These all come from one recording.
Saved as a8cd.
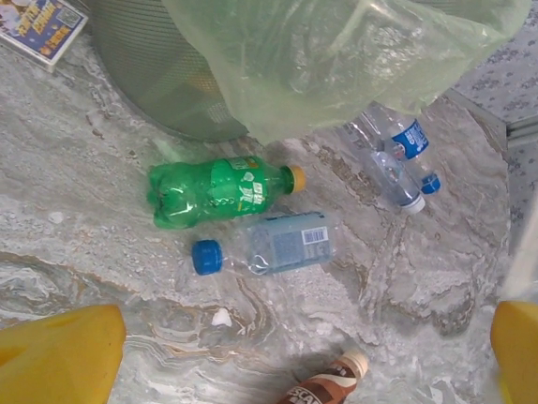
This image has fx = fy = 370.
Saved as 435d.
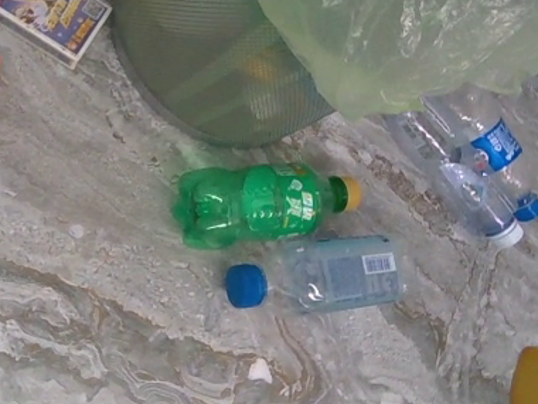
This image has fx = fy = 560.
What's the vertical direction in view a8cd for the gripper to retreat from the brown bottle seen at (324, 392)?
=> Up.
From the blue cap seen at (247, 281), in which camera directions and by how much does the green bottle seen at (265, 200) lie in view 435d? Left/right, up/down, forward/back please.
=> Right by 1.4 cm, then up by 5.9 cm, then forward by 0.7 cm.
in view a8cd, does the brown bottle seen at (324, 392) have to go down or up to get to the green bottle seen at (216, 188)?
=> Up.
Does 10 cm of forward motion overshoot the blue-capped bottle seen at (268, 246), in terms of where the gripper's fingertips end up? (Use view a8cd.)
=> No.
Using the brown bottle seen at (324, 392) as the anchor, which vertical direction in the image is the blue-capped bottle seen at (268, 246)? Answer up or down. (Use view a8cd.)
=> Up.
